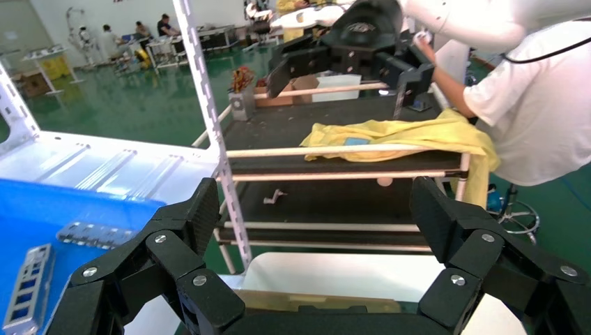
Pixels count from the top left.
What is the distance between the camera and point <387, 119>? ~146.9 centimetres
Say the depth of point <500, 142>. ~109.0 centimetres
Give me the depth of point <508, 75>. ~92.5 centimetres
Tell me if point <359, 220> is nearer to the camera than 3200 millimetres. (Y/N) Y
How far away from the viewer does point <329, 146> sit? ~128.2 centimetres
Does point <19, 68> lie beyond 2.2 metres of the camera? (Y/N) Y
